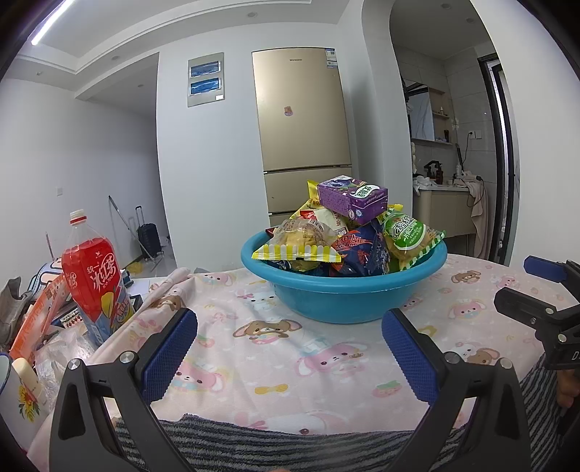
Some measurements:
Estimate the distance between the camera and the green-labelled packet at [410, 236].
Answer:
11.5in
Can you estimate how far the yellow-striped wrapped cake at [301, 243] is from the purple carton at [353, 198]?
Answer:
4.3in
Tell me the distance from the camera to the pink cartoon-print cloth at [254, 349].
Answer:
10.4in
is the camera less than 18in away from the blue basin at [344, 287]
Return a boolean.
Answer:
true
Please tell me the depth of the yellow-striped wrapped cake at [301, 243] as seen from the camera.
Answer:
10.9in
